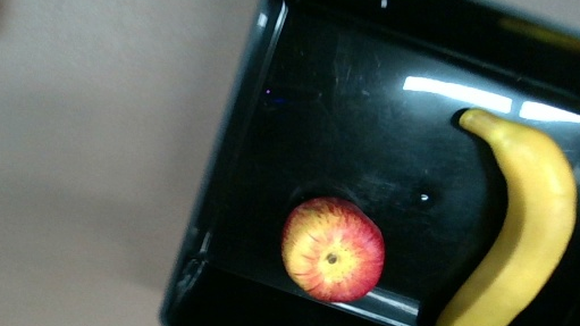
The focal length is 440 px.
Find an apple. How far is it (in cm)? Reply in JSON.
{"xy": [331, 247], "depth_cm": 28.9}
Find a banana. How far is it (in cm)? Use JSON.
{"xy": [523, 256], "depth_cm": 30.8}
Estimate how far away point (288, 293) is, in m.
0.37
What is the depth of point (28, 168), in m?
0.36
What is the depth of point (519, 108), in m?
0.33
